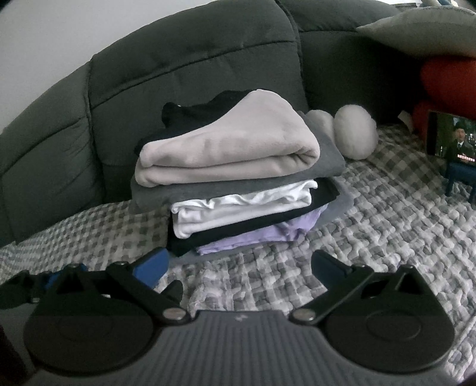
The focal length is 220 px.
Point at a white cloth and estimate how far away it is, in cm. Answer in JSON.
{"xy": [192, 216], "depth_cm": 26.2}
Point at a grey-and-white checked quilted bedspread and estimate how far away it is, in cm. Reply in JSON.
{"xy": [402, 219], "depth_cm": 26.0}
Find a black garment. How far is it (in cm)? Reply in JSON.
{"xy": [326, 192], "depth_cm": 27.7}
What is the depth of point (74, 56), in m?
0.511
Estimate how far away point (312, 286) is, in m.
0.234
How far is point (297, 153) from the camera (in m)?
0.224
